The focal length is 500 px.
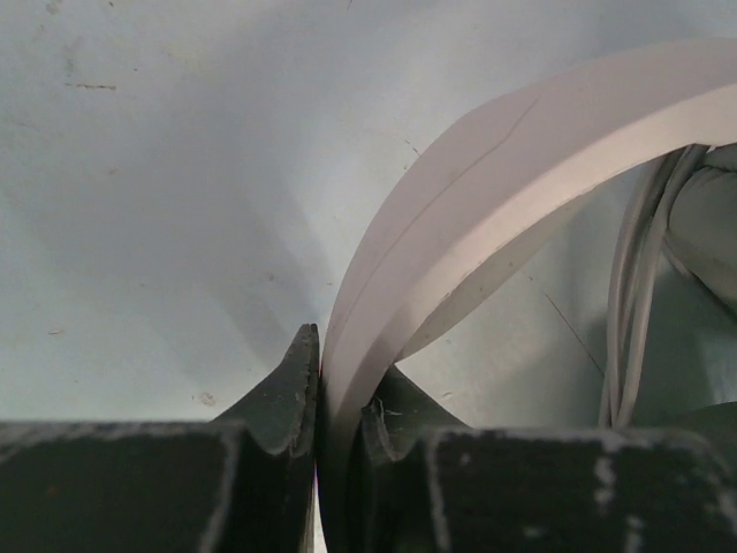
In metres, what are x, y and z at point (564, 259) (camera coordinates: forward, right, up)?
(0.181, 0.070, 0.006)

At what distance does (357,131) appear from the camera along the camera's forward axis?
16.5 cm

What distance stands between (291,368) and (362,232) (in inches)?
2.87

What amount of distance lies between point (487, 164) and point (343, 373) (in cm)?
4.5

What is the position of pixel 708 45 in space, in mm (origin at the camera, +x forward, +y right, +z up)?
(89, 60, 41)

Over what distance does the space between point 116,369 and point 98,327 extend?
15mm

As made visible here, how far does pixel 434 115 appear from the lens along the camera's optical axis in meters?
0.169

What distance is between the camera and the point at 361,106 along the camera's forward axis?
16.4 cm

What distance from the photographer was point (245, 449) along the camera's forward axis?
0.039 meters

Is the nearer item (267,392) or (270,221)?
(267,392)

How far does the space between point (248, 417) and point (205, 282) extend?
9.2 cm

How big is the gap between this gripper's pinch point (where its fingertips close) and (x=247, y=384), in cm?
4.2

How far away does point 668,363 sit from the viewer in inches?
7.51

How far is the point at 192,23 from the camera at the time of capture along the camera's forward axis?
154mm

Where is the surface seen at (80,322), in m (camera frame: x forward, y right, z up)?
(0.156, -0.094, -0.015)

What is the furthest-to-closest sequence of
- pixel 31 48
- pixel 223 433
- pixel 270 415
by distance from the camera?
pixel 31 48 → pixel 270 415 → pixel 223 433

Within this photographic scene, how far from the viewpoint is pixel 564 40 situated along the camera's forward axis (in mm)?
173

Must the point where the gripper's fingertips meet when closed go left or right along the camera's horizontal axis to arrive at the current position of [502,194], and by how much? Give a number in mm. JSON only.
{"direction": "right", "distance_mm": 29}

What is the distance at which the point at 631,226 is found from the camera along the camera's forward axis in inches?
5.72

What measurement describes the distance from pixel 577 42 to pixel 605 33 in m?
0.011

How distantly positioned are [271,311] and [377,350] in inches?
3.47

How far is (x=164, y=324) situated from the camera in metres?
0.160

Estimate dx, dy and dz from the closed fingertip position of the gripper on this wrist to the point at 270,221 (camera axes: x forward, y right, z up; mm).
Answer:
(14, -24, 36)

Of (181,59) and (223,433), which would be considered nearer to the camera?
(223,433)

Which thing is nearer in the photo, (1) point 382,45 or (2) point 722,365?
(1) point 382,45

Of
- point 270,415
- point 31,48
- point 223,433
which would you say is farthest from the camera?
point 31,48

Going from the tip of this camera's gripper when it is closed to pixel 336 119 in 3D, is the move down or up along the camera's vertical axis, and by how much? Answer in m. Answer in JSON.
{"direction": "up", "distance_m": 0.070}
